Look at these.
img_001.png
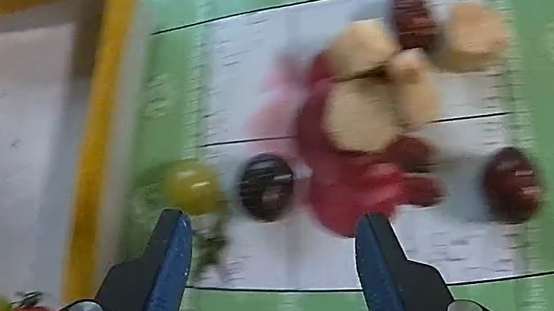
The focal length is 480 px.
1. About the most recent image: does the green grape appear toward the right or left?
Left.
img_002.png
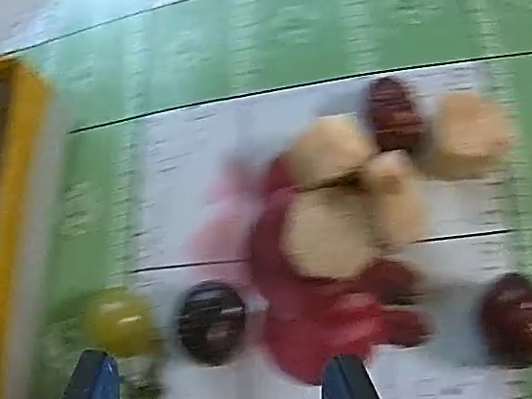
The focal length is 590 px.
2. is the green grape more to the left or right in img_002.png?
Left.
